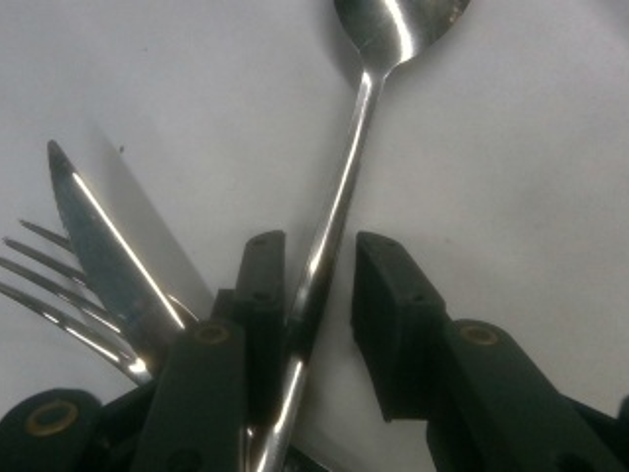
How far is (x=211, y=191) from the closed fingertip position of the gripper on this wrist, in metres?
0.034

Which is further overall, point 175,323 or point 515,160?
point 515,160

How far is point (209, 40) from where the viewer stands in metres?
0.115

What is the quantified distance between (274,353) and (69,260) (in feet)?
0.247

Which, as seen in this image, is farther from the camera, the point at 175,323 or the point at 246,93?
the point at 246,93

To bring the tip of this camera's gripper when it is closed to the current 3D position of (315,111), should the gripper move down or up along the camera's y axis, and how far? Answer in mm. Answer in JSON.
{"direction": "up", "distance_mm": 42}

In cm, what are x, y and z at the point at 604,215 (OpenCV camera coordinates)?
(7.2, -0.5, 11.2)

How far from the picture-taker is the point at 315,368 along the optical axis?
110mm

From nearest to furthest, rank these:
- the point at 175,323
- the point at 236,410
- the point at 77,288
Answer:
1. the point at 236,410
2. the point at 175,323
3. the point at 77,288

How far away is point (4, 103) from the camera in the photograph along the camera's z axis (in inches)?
4.49

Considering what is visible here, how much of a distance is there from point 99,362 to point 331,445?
0.065 m

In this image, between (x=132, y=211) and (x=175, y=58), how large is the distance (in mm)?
44

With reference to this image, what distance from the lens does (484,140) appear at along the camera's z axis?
0.372ft

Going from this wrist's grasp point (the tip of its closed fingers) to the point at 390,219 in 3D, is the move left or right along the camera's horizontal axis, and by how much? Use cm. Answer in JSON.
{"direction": "right", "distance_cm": 2.0}

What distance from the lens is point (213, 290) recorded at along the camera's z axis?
0.365 ft

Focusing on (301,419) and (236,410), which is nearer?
(236,410)

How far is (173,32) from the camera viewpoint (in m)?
0.115

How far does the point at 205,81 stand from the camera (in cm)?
11.4

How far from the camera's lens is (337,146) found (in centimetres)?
11.3

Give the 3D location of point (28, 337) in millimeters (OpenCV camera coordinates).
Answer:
(-79, 28, 111)

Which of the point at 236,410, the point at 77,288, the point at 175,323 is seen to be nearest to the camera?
the point at 236,410

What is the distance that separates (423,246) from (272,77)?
0.060 metres

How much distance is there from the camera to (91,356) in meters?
0.110

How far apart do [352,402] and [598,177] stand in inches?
3.31

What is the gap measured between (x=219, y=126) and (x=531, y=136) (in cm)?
8.1

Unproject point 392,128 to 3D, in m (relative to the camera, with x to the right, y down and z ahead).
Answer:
(0.020, -0.028, 0.114)

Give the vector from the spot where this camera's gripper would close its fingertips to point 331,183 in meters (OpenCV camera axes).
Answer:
(0.005, -0.022, 0.000)
